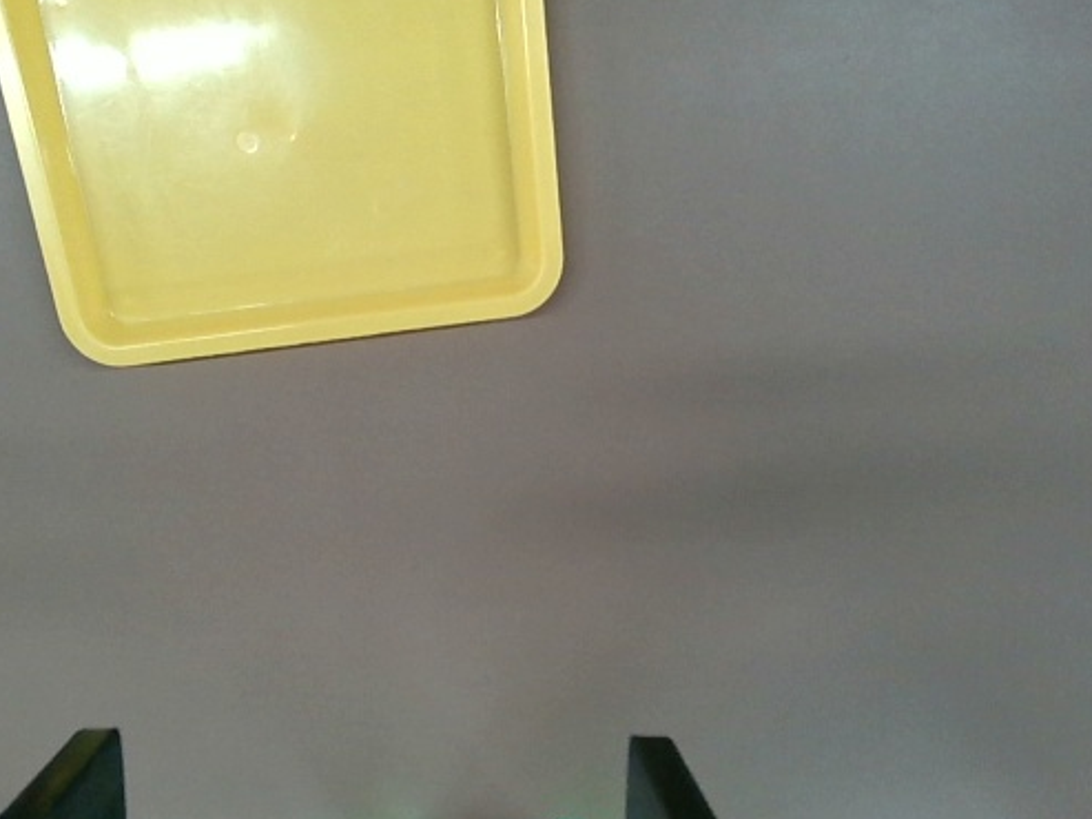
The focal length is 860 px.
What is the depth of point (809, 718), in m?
0.70
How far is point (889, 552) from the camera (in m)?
0.66
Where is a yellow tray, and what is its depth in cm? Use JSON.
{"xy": [280, 109], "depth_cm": 55.6}
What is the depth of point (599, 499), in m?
0.64
